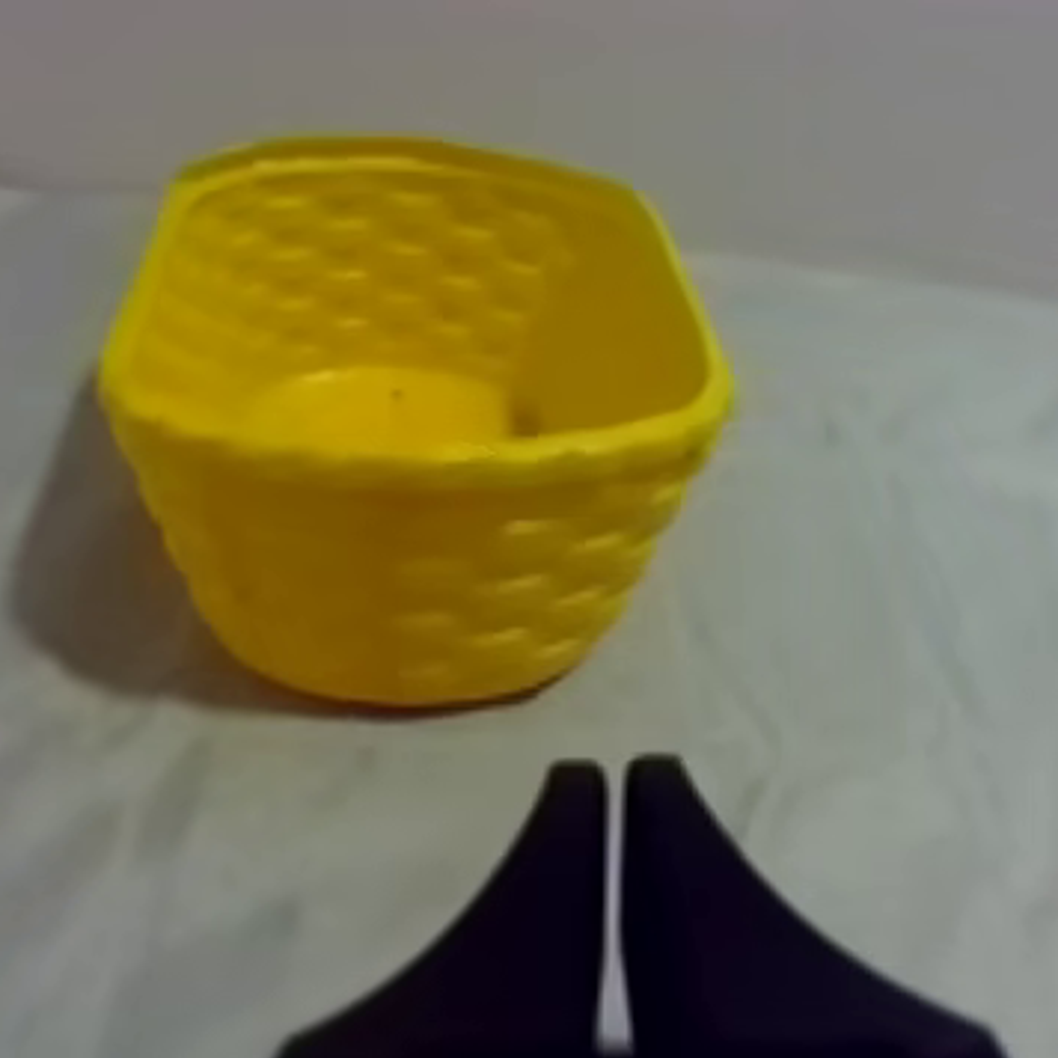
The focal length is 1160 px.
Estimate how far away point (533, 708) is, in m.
0.385
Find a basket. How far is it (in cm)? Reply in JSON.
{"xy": [414, 384], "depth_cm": 51.3}
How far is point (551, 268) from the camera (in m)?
0.492
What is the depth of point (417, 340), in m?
0.514
